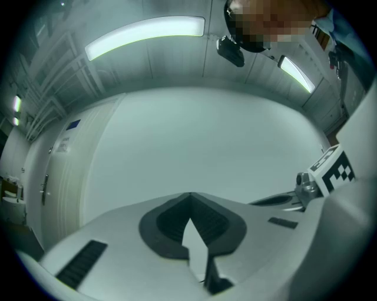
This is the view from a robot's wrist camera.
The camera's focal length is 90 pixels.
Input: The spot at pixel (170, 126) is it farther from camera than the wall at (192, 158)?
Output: yes
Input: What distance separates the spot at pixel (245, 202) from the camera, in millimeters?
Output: 330 millimeters
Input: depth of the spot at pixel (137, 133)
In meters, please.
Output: 0.481 meters
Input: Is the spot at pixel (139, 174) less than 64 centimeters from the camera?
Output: yes
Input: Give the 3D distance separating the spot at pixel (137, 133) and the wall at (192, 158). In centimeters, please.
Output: 35.9 centimeters
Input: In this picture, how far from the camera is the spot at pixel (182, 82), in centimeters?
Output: 82.9 centimeters
